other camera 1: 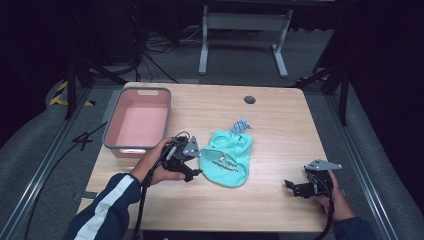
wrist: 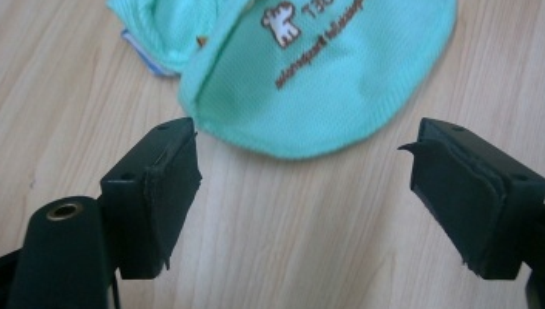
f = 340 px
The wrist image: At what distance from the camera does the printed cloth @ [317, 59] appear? Around 20.4 centimeters.
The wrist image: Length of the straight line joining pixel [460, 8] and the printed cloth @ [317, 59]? Around 9.0 centimeters.
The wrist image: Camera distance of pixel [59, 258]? Around 5.9 centimeters.
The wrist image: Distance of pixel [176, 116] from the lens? Around 21.9 centimeters.
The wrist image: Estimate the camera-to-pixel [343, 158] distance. Around 18.8 centimeters.
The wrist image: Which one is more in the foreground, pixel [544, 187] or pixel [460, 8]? Pixel [544, 187].
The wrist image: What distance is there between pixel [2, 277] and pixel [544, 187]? Around 10.7 centimeters.
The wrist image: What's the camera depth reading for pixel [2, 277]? Around 6.4 centimeters.
